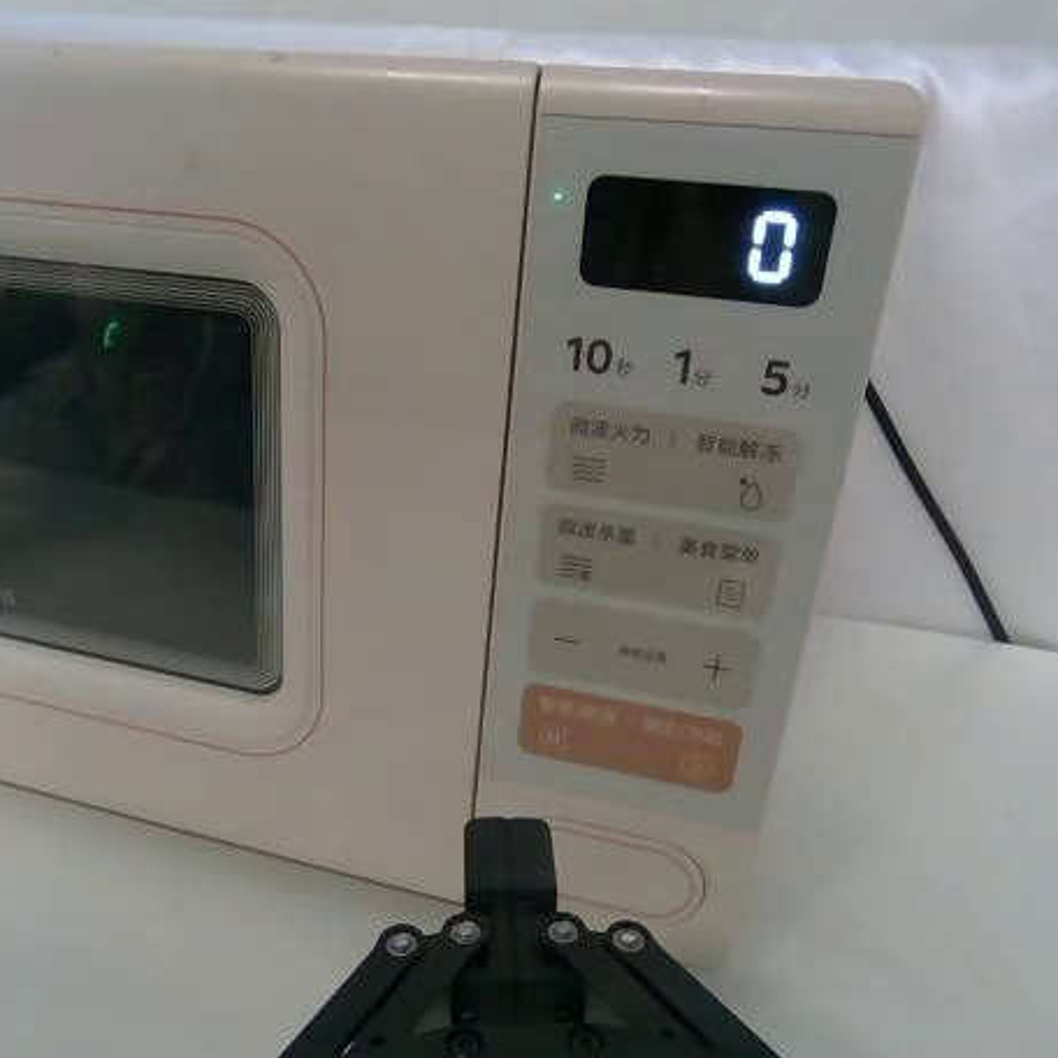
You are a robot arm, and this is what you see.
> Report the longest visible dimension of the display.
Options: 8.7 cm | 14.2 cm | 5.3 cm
5.3 cm
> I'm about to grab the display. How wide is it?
2.4 cm
